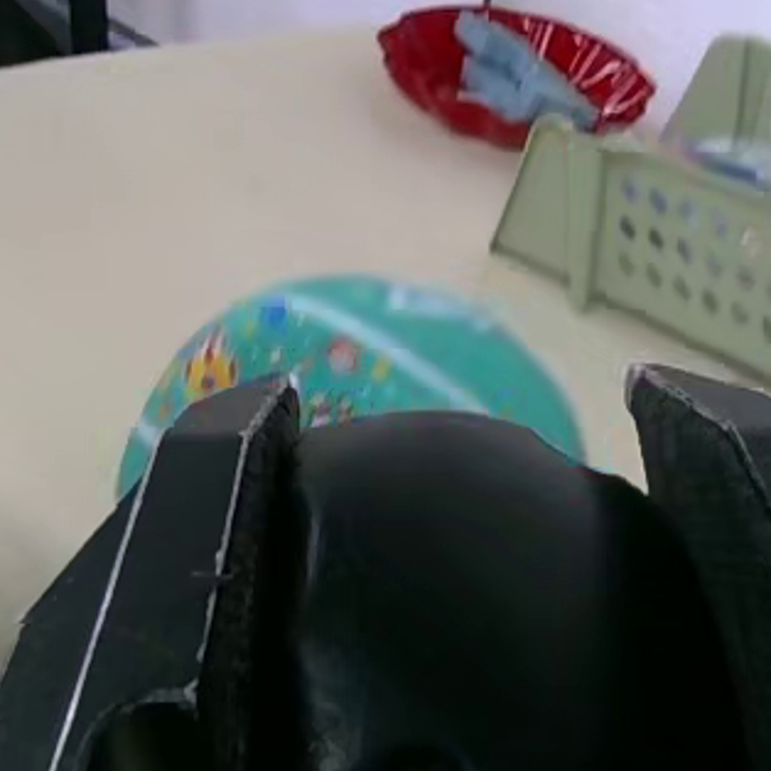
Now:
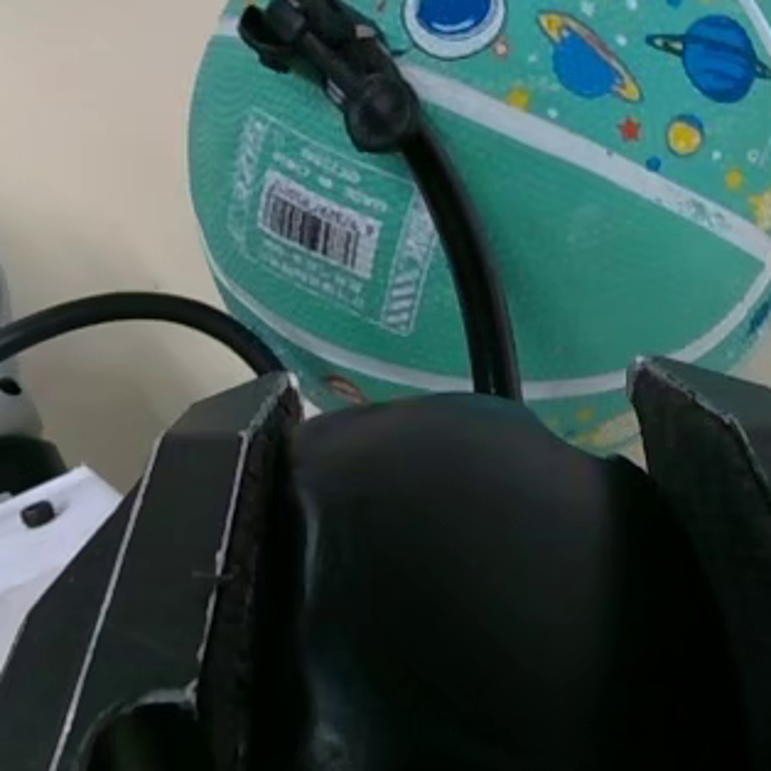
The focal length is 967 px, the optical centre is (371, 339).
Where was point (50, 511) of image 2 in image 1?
out of view
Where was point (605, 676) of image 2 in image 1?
on the gripper
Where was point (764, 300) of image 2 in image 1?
hidden
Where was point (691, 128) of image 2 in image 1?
hidden
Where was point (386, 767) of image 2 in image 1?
on the gripper
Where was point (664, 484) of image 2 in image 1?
on the gripper
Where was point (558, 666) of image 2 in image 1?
on the gripper
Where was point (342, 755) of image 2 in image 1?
on the gripper
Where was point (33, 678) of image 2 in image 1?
on the gripper
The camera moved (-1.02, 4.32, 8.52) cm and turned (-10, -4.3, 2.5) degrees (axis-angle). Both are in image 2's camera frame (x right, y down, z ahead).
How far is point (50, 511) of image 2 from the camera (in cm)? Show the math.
Same point in image 1: out of view, so can't triangulate
Depth by eye ≈ 18.4 cm
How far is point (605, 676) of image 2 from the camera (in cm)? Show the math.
Same point in image 1: it moves with the camera, so can't triangulate
Depth by eye ≈ 6.9 cm
